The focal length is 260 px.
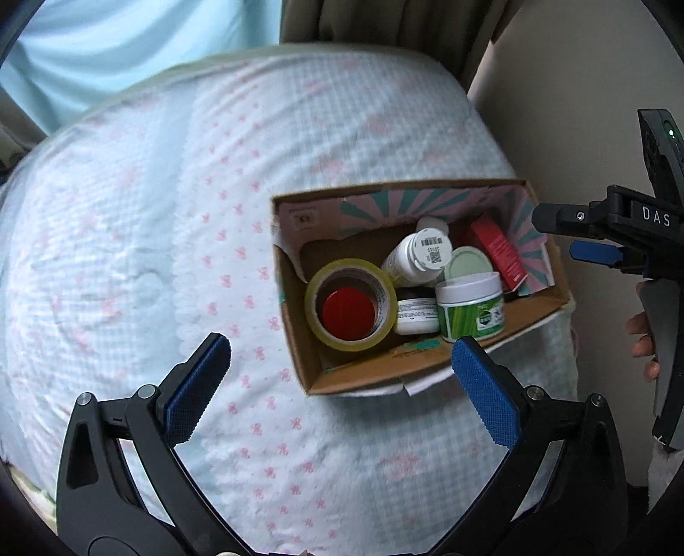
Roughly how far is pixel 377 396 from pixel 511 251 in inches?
11.01

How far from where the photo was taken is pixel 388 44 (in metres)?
0.56

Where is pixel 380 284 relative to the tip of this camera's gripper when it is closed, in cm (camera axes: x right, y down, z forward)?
(4.1, -1.5, 14.9)

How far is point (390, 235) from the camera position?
0.36 meters

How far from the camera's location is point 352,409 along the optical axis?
0.30 m

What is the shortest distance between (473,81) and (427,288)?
2.461 feet

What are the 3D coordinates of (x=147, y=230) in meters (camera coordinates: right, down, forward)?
(-0.319, -0.057, 0.343)

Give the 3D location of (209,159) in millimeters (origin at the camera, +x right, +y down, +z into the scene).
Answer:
(-233, -186, 394)

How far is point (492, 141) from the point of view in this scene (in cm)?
48.0

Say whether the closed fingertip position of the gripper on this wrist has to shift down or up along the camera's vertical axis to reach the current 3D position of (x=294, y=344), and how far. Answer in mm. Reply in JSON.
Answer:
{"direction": "down", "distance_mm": 32}

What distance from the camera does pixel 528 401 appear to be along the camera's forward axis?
0.06m

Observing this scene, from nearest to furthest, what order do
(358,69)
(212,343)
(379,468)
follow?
(212,343)
(379,468)
(358,69)

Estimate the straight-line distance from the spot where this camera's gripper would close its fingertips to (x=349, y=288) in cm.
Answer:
15.7

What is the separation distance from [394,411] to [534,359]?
26.3 cm

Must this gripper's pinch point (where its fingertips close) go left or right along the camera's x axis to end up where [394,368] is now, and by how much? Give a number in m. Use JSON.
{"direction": "right", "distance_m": 0.050}

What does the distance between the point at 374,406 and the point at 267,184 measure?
1.171ft

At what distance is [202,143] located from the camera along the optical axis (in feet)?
1.33

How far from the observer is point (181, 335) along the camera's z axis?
0.30m

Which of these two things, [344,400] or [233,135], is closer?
[344,400]

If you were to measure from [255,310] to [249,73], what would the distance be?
0.55m

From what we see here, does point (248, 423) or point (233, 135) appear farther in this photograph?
point (233, 135)

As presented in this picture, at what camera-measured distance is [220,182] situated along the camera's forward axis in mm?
382

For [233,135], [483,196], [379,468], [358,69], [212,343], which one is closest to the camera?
[212,343]

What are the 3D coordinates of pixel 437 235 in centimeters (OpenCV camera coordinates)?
(9.3, -2.9, 24.1)

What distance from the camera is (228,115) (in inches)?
17.03

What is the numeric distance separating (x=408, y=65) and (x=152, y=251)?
2.421 feet

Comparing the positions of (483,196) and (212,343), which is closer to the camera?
(212,343)
